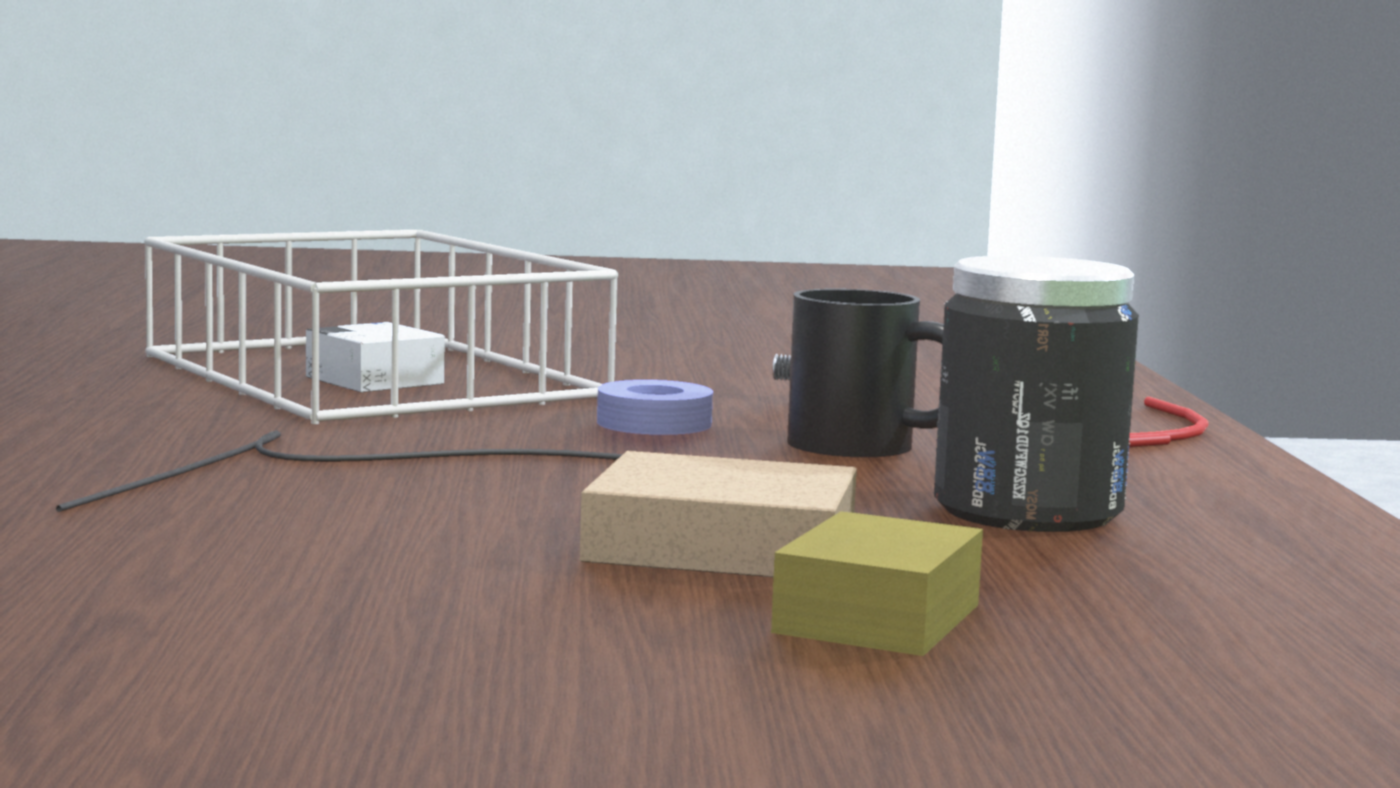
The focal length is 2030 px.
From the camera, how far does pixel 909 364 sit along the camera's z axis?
106.0 cm

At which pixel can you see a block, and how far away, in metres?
(877,582), 0.717 metres

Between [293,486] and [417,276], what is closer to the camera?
[293,486]

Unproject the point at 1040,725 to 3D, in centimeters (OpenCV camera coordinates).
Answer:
(10.8, 10.6, 64.6)

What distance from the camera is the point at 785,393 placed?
4.062ft

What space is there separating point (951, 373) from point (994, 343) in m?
0.031

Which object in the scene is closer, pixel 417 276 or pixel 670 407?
pixel 670 407

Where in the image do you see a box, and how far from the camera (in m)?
[706,511], 0.812 m

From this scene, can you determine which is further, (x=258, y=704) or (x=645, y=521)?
(x=645, y=521)

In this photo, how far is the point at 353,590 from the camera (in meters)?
0.772

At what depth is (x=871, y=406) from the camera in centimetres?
105.0

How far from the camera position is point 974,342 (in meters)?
0.900

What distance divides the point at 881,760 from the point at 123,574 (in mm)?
329

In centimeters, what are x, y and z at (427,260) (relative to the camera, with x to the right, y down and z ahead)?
(-25.2, -12.4, 188.0)

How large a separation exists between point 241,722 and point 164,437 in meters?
0.447

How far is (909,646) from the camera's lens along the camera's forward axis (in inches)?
28.20

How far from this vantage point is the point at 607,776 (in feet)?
1.928

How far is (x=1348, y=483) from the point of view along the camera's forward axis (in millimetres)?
5068

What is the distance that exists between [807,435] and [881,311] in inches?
3.02
